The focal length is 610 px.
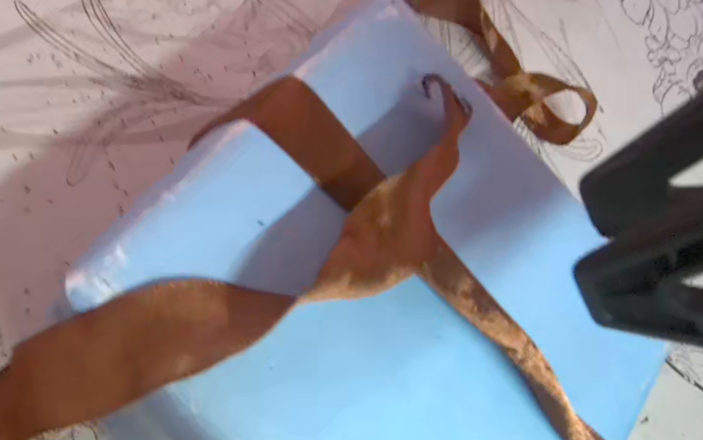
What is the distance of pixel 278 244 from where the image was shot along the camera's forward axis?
0.480 ft

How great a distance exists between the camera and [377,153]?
0.17 metres

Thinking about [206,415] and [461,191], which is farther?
[461,191]

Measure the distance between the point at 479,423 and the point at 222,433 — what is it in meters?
0.07

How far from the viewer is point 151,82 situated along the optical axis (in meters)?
0.23

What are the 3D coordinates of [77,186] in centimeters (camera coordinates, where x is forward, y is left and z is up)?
(20.5, 9.9, 1.2)

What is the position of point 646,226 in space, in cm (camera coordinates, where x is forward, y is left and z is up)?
(12.5, -5.0, -0.2)

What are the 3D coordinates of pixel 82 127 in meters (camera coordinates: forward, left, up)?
(0.214, 0.100, 0.033)

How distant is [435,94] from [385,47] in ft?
0.06

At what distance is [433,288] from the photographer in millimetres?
161

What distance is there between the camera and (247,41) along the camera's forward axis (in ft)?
0.87

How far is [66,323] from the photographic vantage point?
4.63 inches

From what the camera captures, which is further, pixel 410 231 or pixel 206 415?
pixel 410 231

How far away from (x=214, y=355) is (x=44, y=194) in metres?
0.12

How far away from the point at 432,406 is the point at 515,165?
74 mm

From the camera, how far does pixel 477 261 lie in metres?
0.17

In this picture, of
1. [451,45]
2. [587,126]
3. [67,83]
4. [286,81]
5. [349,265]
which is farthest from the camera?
[587,126]

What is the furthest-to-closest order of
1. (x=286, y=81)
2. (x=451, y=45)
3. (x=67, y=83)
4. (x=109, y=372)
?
1. (x=451, y=45)
2. (x=67, y=83)
3. (x=286, y=81)
4. (x=109, y=372)

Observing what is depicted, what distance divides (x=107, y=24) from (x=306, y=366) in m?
0.17

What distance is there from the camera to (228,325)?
127 millimetres

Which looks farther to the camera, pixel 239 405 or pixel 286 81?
pixel 286 81

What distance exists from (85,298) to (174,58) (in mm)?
147

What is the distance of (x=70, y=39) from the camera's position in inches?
8.79
